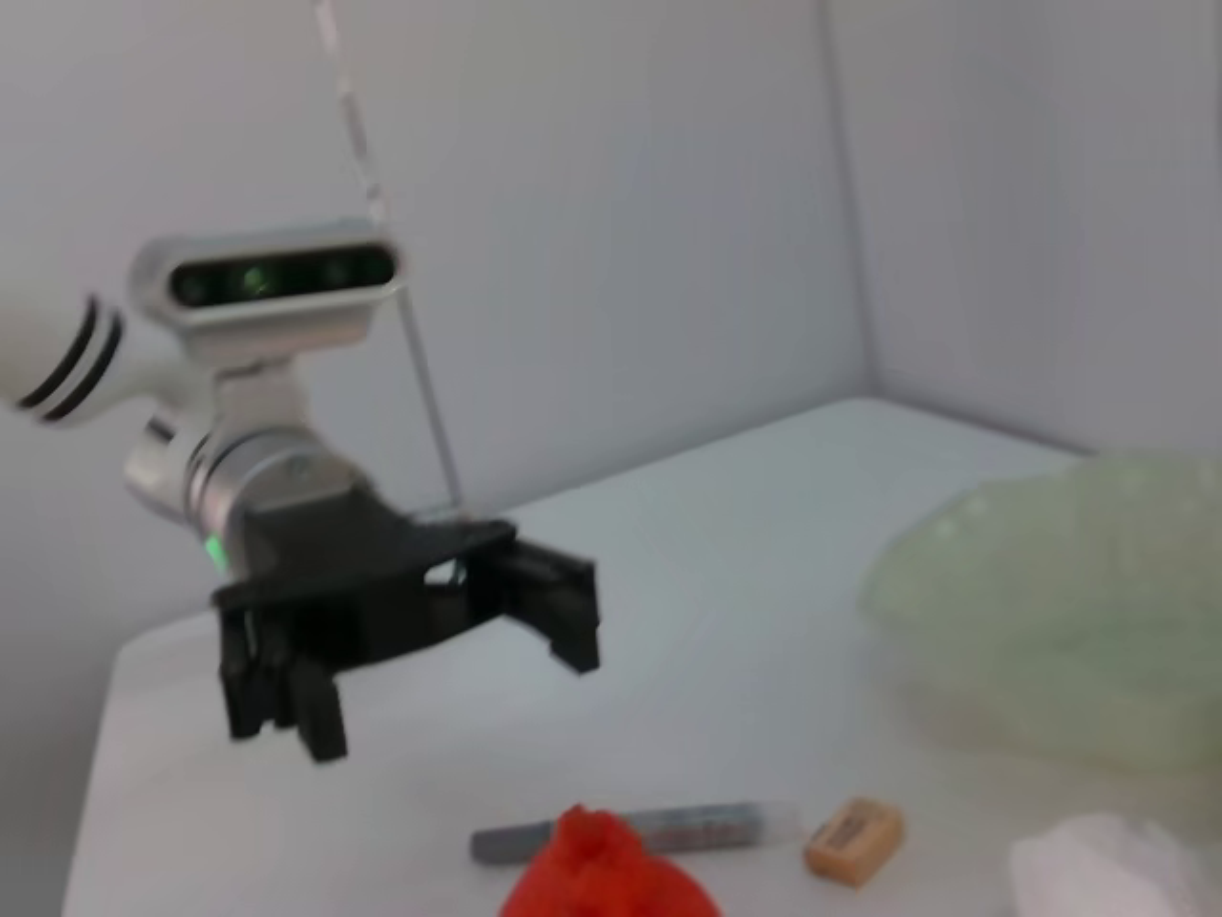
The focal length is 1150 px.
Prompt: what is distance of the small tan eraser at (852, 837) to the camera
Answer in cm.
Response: 40.5 centimetres.

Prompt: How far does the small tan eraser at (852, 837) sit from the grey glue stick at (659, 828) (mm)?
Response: 74 millimetres.

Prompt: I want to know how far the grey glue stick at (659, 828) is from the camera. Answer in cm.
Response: 43.7 centimetres.

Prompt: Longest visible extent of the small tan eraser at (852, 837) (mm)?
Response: 36 millimetres.

